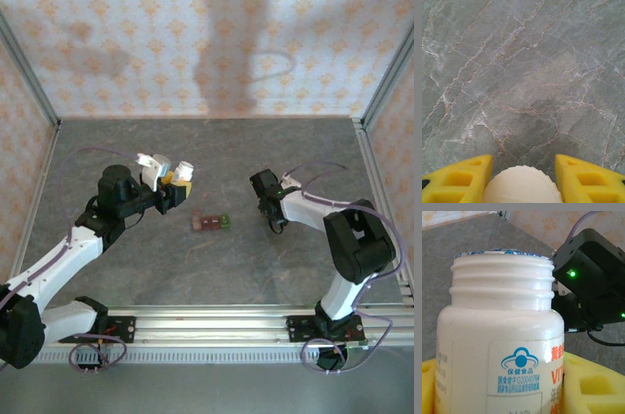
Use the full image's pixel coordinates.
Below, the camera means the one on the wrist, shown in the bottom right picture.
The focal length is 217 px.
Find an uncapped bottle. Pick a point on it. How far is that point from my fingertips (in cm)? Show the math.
Where the fingertips would meet: pixel (498, 365), depth ≈ 9.4 cm
Uncapped bottle: pixel (501, 335), depth ≈ 5.7 cm
Ahead = object depth - fingertip depth = 5.7 - 9.4 = -3.7 cm
Right of the fingertips ≈ 0.0 cm
Down from the fingertips ≈ -2.2 cm
Total distance = √(ahead² + right² + down²) = √((-3.7)² + 0.0² + (-2.2)²) = 4.3 cm
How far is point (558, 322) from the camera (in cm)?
6.8
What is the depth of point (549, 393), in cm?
6.3
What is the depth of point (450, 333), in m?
0.062
